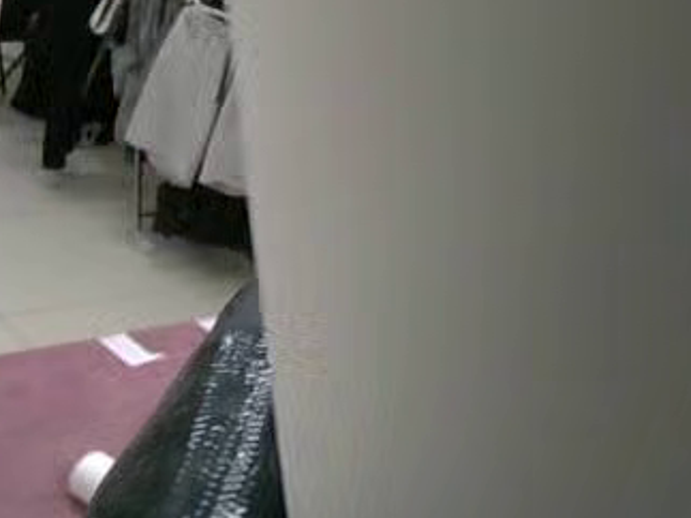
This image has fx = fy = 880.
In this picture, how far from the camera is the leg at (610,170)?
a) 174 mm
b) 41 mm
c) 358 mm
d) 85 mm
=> b)
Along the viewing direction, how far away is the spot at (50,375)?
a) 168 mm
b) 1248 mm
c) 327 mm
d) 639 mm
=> d)
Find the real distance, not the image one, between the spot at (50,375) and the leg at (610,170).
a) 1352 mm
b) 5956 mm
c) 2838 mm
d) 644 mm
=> d)
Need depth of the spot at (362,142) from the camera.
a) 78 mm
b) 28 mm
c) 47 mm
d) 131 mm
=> c)
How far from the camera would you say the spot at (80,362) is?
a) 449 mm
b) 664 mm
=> b)
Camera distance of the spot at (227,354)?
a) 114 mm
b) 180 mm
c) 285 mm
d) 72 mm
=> d)
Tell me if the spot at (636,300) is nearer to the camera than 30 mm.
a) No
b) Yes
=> a)
